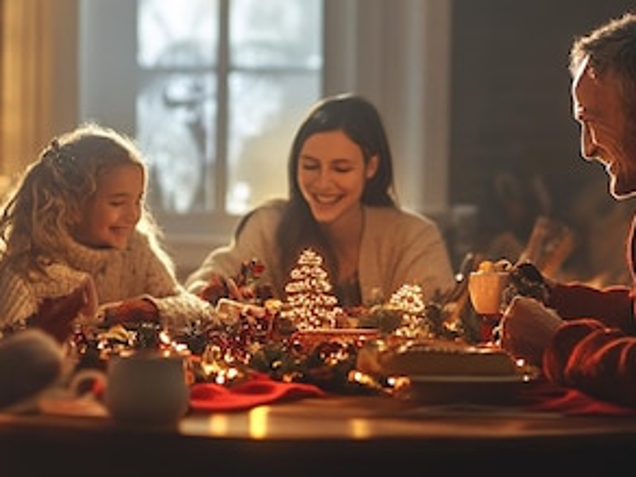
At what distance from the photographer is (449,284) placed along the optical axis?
481 centimetres

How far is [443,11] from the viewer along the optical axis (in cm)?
696

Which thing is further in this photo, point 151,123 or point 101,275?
point 151,123

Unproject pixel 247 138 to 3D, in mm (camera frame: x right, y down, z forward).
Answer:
(-259, -367, 7092)

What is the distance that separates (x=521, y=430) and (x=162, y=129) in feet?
15.4

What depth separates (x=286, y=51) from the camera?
7095mm

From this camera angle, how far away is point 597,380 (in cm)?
271

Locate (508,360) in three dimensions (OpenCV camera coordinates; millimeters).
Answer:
(276, 177, 2801)

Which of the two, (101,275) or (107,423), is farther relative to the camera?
(101,275)

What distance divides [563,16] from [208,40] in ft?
4.26

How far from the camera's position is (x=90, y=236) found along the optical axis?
3981 millimetres

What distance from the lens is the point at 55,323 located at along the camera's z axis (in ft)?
8.78

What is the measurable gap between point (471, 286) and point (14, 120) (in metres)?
3.76

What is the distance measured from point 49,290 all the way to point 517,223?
339 cm

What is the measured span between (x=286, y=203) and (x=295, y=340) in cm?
179

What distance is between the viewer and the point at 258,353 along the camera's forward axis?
118 inches

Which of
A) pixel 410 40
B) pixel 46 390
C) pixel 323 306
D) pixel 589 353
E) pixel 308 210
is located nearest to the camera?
pixel 46 390

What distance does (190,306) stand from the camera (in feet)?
11.9

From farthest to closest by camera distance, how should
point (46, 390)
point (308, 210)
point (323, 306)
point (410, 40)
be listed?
point (410, 40), point (308, 210), point (323, 306), point (46, 390)

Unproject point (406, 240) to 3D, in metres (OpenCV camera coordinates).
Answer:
(0.23, 0.01, 4.95)

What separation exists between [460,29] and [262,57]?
2.40 ft

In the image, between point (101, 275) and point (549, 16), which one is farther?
point (549, 16)

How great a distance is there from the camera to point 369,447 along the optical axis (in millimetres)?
2361
